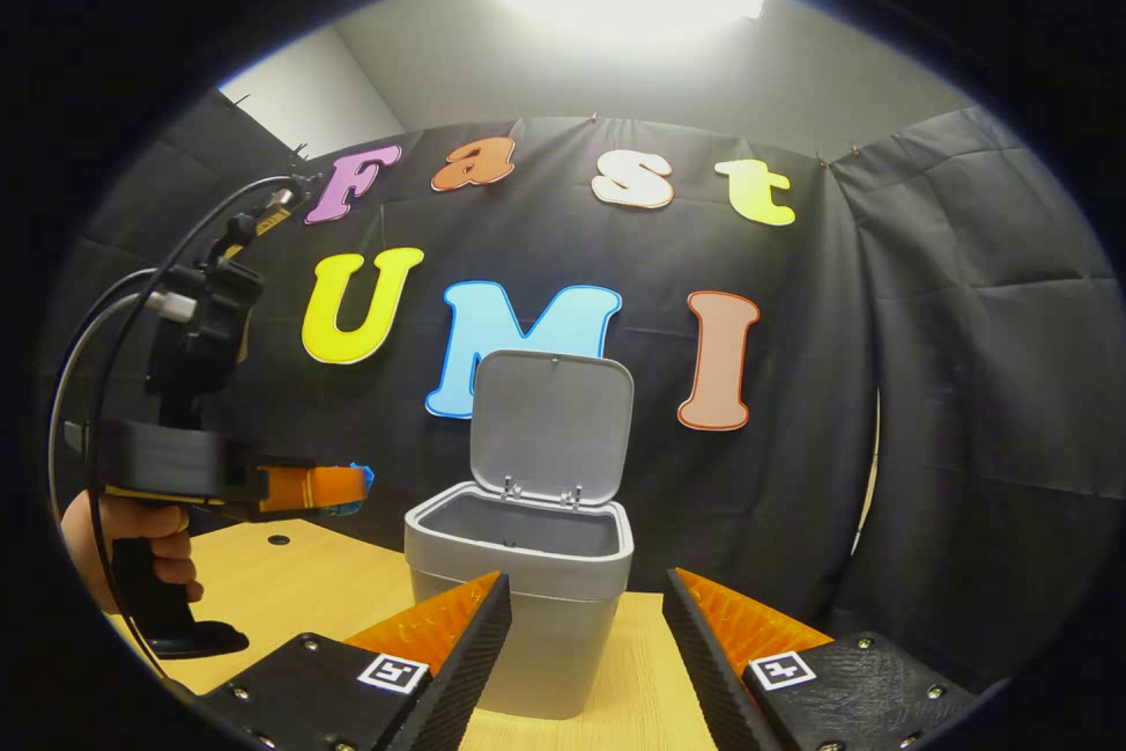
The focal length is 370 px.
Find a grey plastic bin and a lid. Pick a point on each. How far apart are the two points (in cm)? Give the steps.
Grey plastic bin: at (528, 522), depth ≈ 44.4 cm
Lid: at (554, 398), depth ≈ 42.5 cm
Gap across the image ≈ 17.8 cm
Depth gap = 44.4 - 42.5 = 1.9 cm
Distance = √(gap across the image² + depth gap²) = √(17.8² + 1.9²) = 17.9 cm
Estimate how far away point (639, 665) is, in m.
0.40
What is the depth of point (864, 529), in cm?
56.5
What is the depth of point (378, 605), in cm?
43.8
